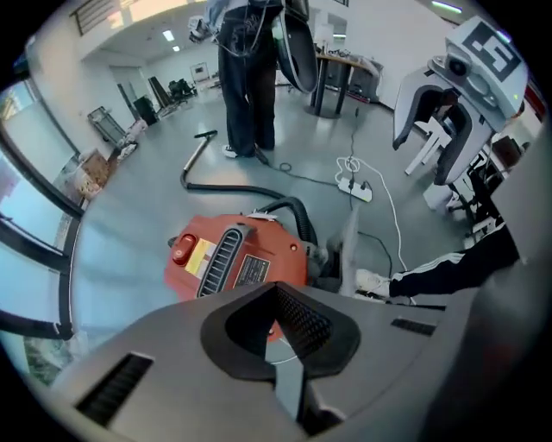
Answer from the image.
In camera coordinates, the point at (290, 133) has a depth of 1.17 meters.
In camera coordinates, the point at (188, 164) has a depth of 0.96 meters.
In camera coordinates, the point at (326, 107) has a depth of 1.61 meters.
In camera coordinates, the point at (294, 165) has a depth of 0.94 meters.
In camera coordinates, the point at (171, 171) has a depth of 0.97 meters.
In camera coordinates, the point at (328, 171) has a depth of 0.92 meters.
